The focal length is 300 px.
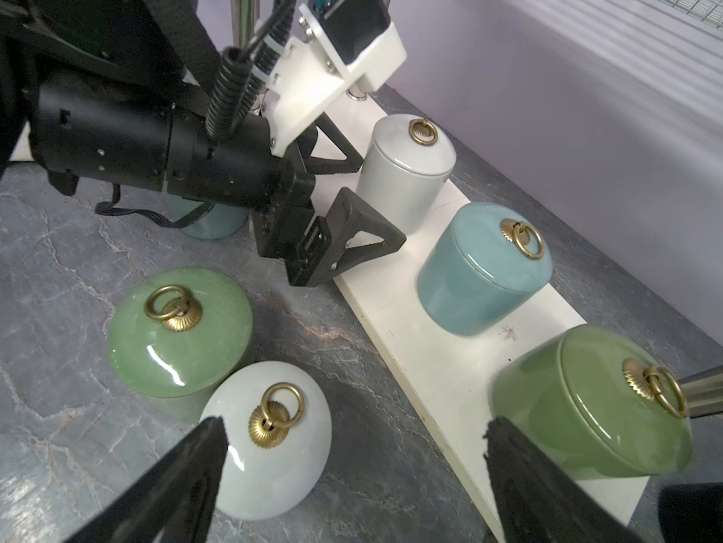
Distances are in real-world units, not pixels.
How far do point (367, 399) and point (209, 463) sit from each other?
0.662 ft

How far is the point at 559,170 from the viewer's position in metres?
0.496

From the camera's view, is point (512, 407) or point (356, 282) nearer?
point (512, 407)

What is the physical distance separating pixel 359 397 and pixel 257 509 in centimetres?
13.4

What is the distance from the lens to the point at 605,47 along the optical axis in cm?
40.4

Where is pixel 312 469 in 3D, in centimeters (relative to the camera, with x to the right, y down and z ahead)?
(-2.7, 10.0, 16.6)

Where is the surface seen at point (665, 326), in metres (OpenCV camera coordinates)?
(0.429, 0.072, 0.445)

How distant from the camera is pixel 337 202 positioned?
0.582 ft

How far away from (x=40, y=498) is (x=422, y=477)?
0.262 m

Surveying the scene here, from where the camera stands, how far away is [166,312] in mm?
173

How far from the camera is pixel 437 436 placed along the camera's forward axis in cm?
21.7

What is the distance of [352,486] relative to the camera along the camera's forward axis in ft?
0.781

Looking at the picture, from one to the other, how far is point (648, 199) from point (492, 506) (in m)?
0.469

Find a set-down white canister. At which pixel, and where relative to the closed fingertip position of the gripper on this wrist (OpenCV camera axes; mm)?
[267,437], offset (-47, 33, 65)

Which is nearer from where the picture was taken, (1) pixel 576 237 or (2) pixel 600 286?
(2) pixel 600 286

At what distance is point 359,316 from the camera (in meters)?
0.253

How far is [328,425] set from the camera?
182 mm

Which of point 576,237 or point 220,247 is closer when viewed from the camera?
point 220,247
